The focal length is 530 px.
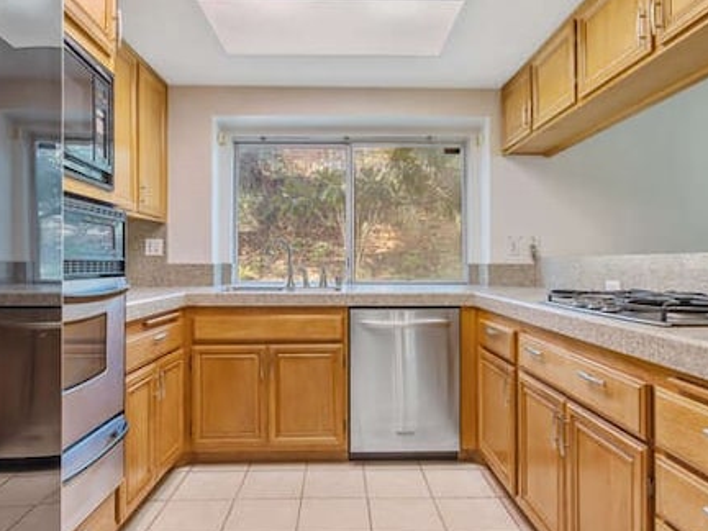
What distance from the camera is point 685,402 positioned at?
1073 mm

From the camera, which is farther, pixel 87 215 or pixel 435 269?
pixel 435 269

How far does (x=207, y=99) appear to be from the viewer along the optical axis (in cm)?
321

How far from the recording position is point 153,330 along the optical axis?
7.31 feet

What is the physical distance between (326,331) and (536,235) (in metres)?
1.45

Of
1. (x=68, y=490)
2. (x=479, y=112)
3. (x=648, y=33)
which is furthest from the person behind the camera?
(x=479, y=112)

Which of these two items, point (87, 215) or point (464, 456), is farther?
point (464, 456)

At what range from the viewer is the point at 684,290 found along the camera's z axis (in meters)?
2.05

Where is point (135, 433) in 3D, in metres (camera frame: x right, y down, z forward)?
(-0.84, 0.64, 2.05)

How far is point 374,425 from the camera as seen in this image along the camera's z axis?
2722mm

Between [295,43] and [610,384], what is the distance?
2048mm

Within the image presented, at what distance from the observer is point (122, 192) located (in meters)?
2.56

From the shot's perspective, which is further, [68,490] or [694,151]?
[694,151]

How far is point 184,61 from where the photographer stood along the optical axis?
2.79 metres

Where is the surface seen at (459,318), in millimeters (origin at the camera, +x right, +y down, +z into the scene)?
(535, 269, 2718)

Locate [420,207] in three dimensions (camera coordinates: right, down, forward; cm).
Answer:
(44, -38, 352)

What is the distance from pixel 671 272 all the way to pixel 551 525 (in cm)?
110

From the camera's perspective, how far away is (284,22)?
235 centimetres

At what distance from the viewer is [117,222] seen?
1801 millimetres

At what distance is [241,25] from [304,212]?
134cm

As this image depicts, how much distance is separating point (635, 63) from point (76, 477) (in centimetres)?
218

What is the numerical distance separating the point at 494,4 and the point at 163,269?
90.5 inches

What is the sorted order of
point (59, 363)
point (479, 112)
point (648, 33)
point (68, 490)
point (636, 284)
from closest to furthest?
point (59, 363), point (68, 490), point (648, 33), point (636, 284), point (479, 112)
